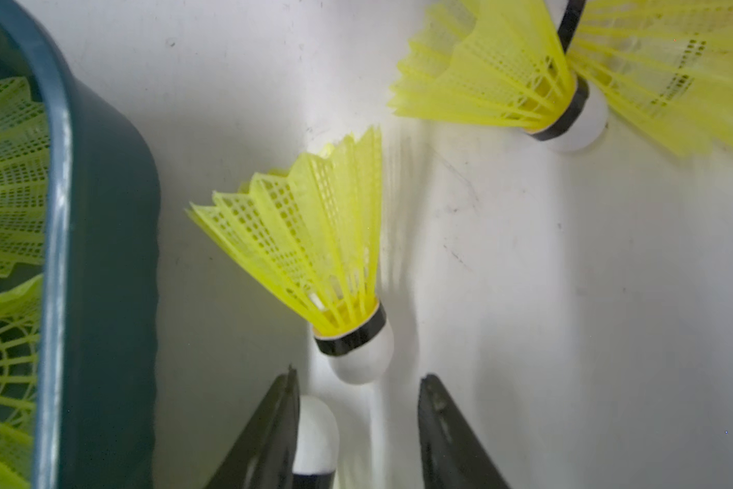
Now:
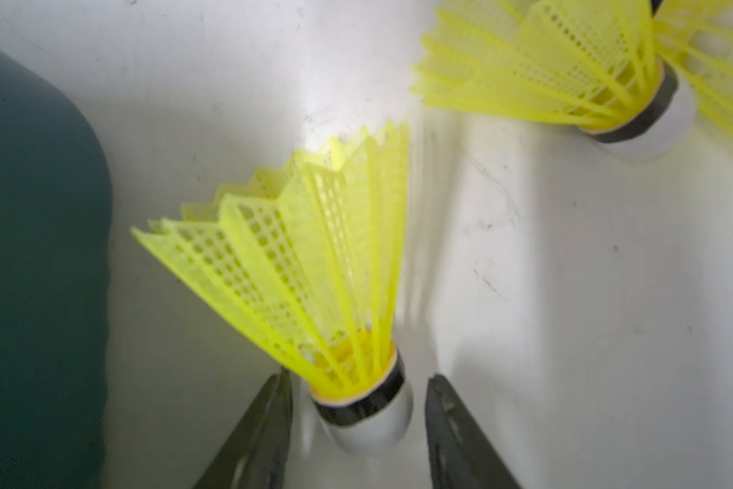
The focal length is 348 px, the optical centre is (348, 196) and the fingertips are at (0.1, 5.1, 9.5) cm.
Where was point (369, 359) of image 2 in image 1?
[356, 303]
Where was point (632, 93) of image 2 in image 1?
[552, 101]
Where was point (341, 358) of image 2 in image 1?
[335, 301]
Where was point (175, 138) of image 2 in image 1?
[206, 147]
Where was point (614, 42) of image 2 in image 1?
[525, 65]
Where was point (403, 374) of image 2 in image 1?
[384, 318]
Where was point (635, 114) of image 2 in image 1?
[557, 117]
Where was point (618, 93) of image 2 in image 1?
[540, 101]
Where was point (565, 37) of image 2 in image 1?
[486, 64]
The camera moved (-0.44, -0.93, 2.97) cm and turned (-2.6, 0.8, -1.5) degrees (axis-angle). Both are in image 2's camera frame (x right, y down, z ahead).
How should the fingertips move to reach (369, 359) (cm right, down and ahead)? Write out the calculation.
Same point in image 1: (356, 303)
Lens distortion: small
With the camera's turn undone = (356, 303) rotated by (2.6, -0.8, 1.5) degrees = (349, 286)
Parallax in y = 286 - 359 = -73 px
Pixels from centre = 286 - 196 = 90 px
Depth = (focal length · move down - pixels from centre · move ahead) / parallax = (348 · (-0.93) - 90 · 2.97) / (-73) = (-323.64 - 267.3) / (-73) = -590.94 / (-73) = 8.1 cm
Right of the camera ≈ 0.5 cm
Down from the camera ≈ 3.5 cm
From the fingertips = (right, down, depth) - fingertips = (0.5, 3.5, 8.1) - (0.1, 5.1, 9.5) = (0.4, -1.6, -1.4) cm
Is that point where the fingertips would close? no
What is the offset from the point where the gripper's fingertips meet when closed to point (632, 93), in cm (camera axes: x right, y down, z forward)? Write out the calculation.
Same point in image 1: (552, 101)
Lens distortion: small
With the camera's turn undone = (552, 101) rotated by (2.6, -0.8, 1.5) degrees = (551, 90)
Parallax in x = 551 - 632 = -81 px
Pixels from centre = 551 - 348 = 203 px
Depth = (focal length · move right - pixels from centre · move ahead) / parallax = (348 · (-0.44) - 203 · 2.97) / (-81) = (-153.12 - 602.91) / (-81) = -756.03 / (-81) = 9.3 cm
Right of the camera ≈ 7.6 cm
Down from the camera ≈ -2.6 cm
From the fingertips = (right, down, depth) - fingertips = (7.6, -2.6, 9.3) - (0.1, 5.1, 9.5) = (7.5, -7.7, -0.2) cm
Is that point where the fingertips would close? no
